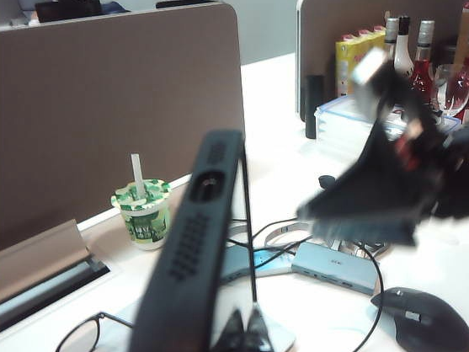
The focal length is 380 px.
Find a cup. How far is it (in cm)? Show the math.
Position in the image: (146, 216)
Opposite edges: (121, 214), (169, 214)
Size in pixels = 169 - 121 = 48 px
True size ≈ 7.4 cm
Distance from the camera = focal length × true size / size in pixels = 380 × 7.4 / 48 = 58.6 cm
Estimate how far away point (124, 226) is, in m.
0.703
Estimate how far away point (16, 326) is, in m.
0.512
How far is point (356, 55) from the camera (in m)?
0.996
